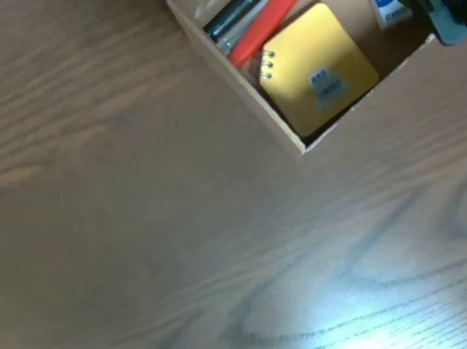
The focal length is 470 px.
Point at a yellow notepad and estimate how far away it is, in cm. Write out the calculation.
Position in the image: (318, 73)
Endpoints: (282, 30), (342, 109)
Size in the image = sqrt((342 - 282)**2 + (109 - 30)**2) = 99 px
Actual size ~ 7.9 cm
Distance = focal length * actual size / size in the image = 470 * 7.9 / 99 = 37.5 cm
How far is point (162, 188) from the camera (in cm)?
41.0
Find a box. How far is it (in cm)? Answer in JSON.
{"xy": [388, 53], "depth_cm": 37.8}
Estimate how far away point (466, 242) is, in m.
0.394
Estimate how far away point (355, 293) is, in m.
0.407
